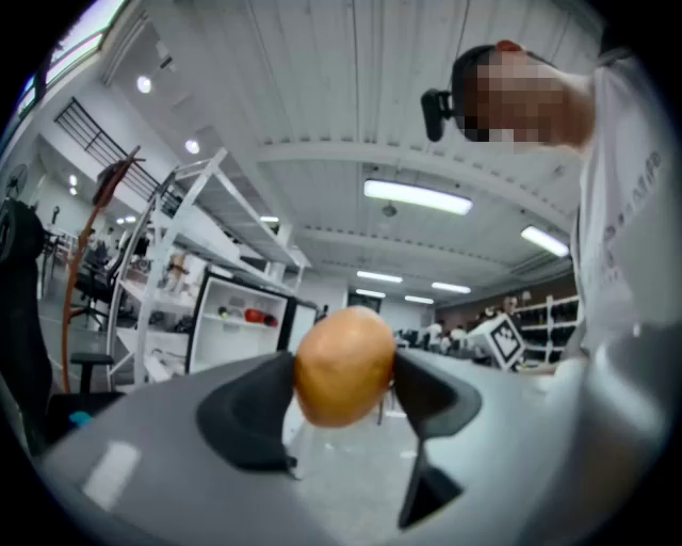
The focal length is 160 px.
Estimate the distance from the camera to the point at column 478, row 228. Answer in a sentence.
The point at column 478, row 228 sits 2.13 m from the camera.

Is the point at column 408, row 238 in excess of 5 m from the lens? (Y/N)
N

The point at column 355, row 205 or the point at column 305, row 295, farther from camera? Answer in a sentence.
Of the point at column 355, row 205 and the point at column 305, row 295, the one sitting further away is the point at column 305, row 295.

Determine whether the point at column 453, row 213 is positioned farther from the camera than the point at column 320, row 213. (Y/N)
N

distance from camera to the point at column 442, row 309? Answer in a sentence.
The point at column 442, row 309 lies at roughly 6.05 m from the camera.

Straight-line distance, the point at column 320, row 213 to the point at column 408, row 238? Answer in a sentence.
The vector from the point at column 320, row 213 to the point at column 408, row 238 has a length of 1.72 m.

